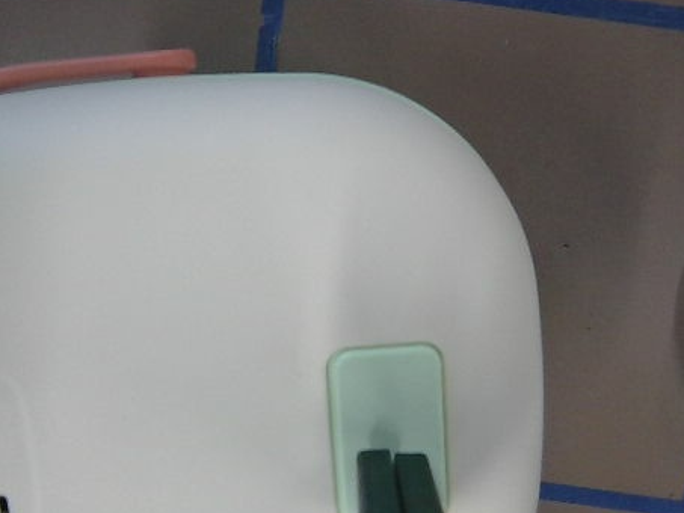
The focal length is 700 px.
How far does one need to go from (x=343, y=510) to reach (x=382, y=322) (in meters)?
0.046

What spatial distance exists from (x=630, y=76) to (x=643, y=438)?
180 mm

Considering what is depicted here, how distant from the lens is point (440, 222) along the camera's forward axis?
6.13 inches

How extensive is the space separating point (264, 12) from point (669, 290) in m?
0.232

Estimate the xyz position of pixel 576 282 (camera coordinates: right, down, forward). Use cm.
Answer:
(11.3, 1.3, 34.0)

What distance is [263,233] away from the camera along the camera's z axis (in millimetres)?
152

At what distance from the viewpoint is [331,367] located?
0.156m

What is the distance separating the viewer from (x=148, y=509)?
0.540 ft

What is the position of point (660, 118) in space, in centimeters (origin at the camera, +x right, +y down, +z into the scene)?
(14.6, -6.3, 32.1)

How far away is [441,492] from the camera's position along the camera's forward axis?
16.2 cm

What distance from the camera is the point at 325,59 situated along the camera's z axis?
0.320 meters

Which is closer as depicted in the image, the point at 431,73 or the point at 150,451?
the point at 150,451

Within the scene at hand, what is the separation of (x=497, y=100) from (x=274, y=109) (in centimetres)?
19.1

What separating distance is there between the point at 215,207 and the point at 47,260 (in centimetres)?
3.8

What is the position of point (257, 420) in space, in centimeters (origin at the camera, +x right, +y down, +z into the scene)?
(-1.9, 3.7, 16.0)

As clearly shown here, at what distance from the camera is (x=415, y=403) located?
0.157m

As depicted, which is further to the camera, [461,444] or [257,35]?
[257,35]

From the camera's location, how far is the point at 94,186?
6.00 inches

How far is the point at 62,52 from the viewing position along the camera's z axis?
32.3cm

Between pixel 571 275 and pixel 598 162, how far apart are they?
5.5cm

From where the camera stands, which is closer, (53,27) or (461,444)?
(461,444)
